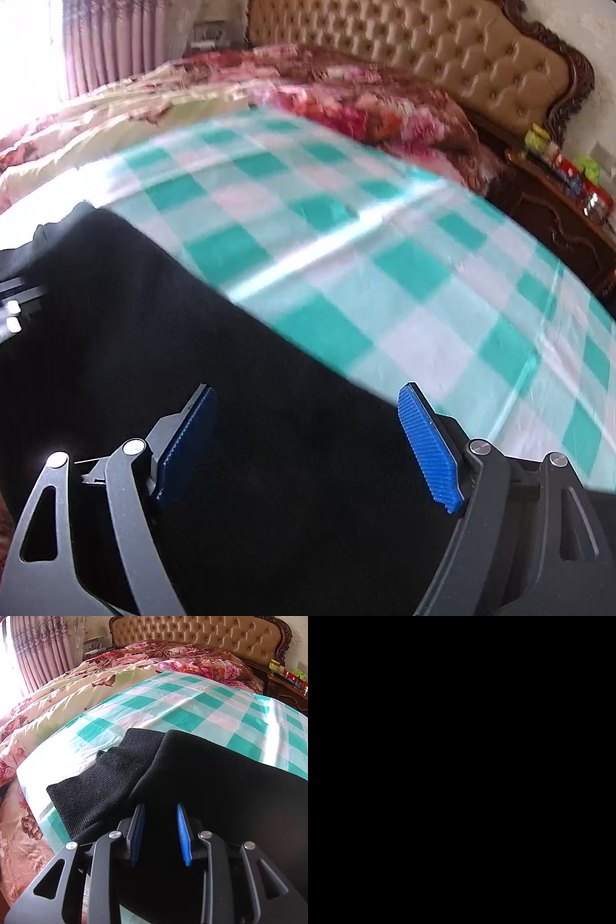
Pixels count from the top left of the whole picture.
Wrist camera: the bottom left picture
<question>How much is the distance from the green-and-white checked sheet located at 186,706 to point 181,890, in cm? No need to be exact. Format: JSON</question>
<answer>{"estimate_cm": 30}</answer>
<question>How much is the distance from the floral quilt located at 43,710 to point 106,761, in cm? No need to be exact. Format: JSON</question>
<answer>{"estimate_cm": 63}</answer>
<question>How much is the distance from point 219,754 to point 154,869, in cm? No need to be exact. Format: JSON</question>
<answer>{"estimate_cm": 13}</answer>
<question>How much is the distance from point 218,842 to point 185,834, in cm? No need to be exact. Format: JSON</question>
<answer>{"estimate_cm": 2}</answer>
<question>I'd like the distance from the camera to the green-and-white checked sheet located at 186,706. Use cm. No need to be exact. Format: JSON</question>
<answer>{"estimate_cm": 27}</answer>
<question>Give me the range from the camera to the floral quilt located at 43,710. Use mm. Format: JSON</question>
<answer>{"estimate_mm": 497}</answer>
